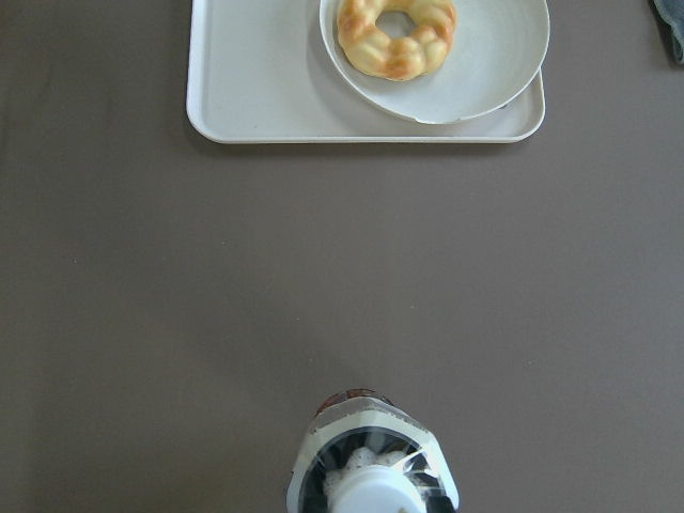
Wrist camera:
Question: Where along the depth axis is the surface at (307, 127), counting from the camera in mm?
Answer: roughly 427 millimetres

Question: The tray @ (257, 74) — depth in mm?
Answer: roughly 438 millimetres

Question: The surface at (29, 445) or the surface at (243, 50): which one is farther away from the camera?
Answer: the surface at (243, 50)

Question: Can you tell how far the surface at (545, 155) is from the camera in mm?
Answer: roughly 429 millimetres

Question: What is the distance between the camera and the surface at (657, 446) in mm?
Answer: roughly 376 millimetres

